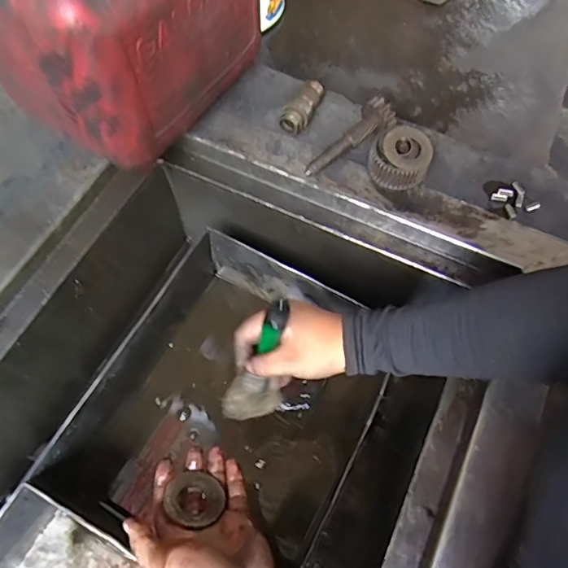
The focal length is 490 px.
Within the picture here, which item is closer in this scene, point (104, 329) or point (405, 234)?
point (405, 234)

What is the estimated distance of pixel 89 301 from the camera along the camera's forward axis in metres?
0.555

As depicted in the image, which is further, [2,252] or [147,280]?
[147,280]

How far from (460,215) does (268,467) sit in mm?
355

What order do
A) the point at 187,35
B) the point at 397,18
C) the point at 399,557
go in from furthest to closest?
the point at 397,18, the point at 187,35, the point at 399,557

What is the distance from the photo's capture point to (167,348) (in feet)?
2.050

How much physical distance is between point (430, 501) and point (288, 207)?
1.078 ft

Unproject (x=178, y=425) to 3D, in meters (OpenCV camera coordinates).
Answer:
(-0.128, 0.172, 0.595)

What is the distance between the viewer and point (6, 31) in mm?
390

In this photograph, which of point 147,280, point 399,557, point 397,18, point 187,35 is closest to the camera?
point 399,557

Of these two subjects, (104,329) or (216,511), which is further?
(104,329)

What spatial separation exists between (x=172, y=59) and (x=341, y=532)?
51.8 cm

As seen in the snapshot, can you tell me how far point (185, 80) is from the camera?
470 millimetres

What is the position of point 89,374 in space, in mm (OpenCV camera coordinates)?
(-251, 117, 631)

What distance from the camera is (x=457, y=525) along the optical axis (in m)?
0.373

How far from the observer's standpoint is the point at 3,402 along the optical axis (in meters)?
0.490

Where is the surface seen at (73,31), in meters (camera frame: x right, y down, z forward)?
(-0.151, -0.182, 0.351)

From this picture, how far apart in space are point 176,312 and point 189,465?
0.215 meters

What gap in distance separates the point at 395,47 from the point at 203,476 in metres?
0.719

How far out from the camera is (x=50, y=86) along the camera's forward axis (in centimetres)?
42.3

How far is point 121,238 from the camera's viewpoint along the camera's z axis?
57.0cm

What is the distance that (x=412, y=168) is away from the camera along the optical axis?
0.487 meters

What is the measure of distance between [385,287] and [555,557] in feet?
1.204
